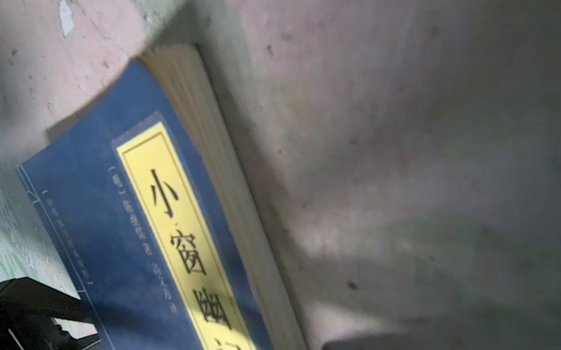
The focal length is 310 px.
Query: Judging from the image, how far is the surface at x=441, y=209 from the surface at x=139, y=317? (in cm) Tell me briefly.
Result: Taking depth into account, the surface at x=441, y=209 and the surface at x=139, y=317 are 10.5 cm apart.
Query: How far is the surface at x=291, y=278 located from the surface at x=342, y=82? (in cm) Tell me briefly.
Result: Measured in 3D, the distance from the surface at x=291, y=278 to the surface at x=342, y=82 is 5.2 cm.
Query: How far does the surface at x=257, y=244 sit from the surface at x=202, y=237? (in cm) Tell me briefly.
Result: Straight-line distance, the surface at x=202, y=237 to the surface at x=257, y=244: 1.5 cm.
